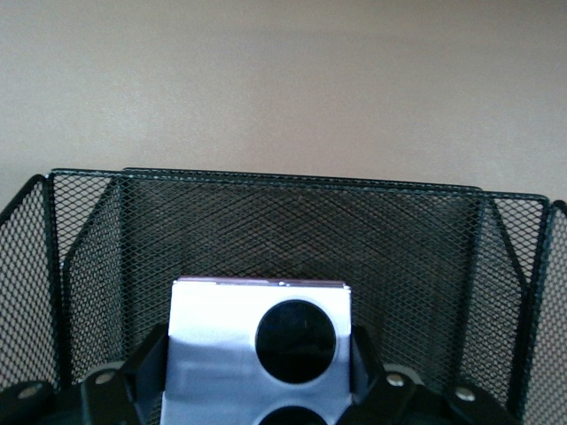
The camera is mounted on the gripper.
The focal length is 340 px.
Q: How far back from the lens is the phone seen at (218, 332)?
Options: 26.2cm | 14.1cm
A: 14.1cm
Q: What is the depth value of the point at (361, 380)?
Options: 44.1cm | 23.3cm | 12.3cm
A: 12.3cm
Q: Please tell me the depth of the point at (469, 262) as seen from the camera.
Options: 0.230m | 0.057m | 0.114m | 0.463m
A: 0.230m
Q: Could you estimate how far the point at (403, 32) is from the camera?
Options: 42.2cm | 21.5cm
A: 21.5cm
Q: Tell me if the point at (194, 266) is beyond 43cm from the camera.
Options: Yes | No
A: No
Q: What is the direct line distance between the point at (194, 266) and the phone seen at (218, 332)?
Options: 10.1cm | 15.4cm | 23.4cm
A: 10.1cm
